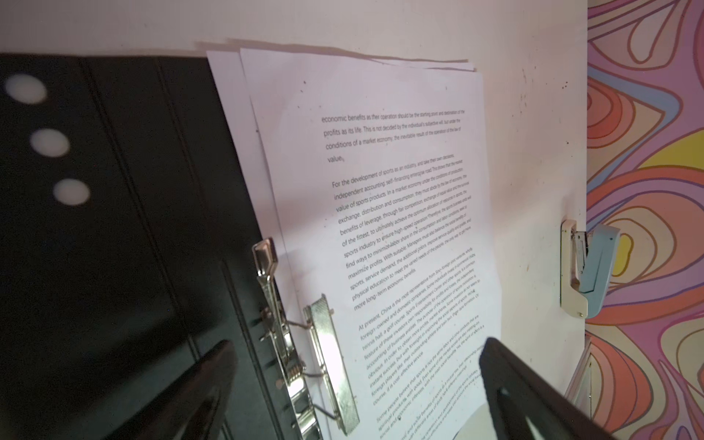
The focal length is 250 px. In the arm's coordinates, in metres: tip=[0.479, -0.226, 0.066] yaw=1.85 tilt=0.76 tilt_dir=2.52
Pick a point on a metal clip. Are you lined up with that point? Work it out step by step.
Metal clip: pixel (327, 343)
Going straight down, the gripper lands at: (300, 317)
Offset right in the picture ~ 0.017 m
Offset up in the picture ~ -0.018 m
Picture right, in the arm's axes = (cos(yaw), sin(yaw)) = (cos(1.85), sin(1.85)) = (-0.276, 0.961)
Picture up, in the arm's axes = (-sin(yaw), cos(yaw)) = (-0.961, -0.276)
Move = offset right * picture right + offset up * picture up = 0.017 * (-0.276, 0.961) + (-0.018) * (-0.961, -0.276) = (0.013, 0.021) m
New position = tip + move = (0.479, -0.226) + (0.013, 0.021) = (0.492, -0.205) m
Length of the move = sqrt(0.013**2 + 0.021**2) = 0.025 m
Lined up (within 0.02 m)? 0.025 >= 0.02, so no
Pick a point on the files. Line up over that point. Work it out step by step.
Files: pixel (380, 191)
Going straight down, the gripper lands at: (300, 317)
Offset right in the picture ~ 0.057 m
Offset up in the picture ~ 0.064 m
Picture right, in the arm's axes = (cos(yaw), sin(yaw)) = (cos(1.85), sin(1.85)) = (-0.276, 0.961)
Picture up, in the arm's axes = (-sin(yaw), cos(yaw)) = (-0.961, -0.276)
Move = offset right * picture right + offset up * picture up = 0.057 * (-0.276, 0.961) + 0.064 * (-0.961, -0.276) = (-0.077, 0.037) m
New position = tip + move = (0.479, -0.226) + (-0.077, 0.037) = (0.402, -0.189) m
Length of the move = sqrt((-0.077)**2 + 0.037**2) = 0.085 m
Lined up already (within 0.02 m)? 0.085 >= 0.02, so no
